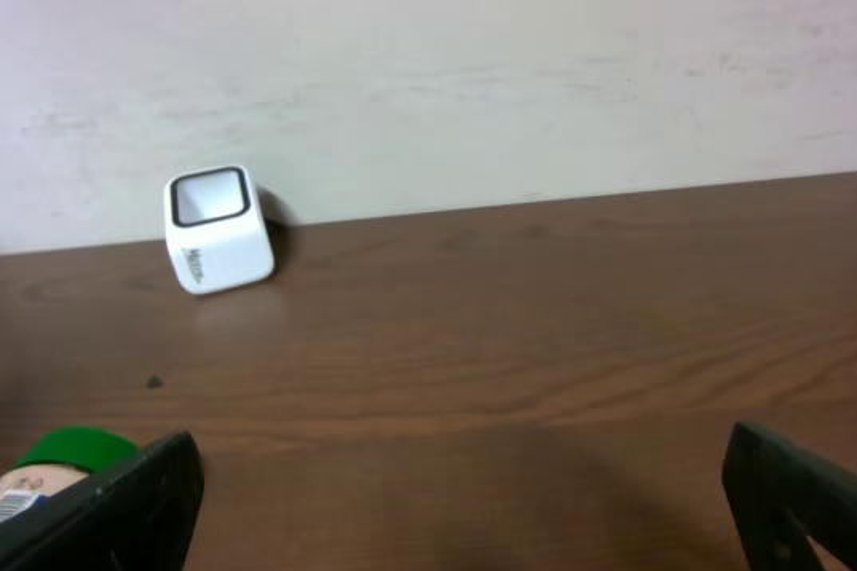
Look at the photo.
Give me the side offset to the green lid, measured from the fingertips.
Left 18.1 cm.
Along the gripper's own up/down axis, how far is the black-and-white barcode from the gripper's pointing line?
Down 10.1 cm.
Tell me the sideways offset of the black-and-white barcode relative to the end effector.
Left 18.7 cm.
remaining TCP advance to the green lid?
11.9 cm.
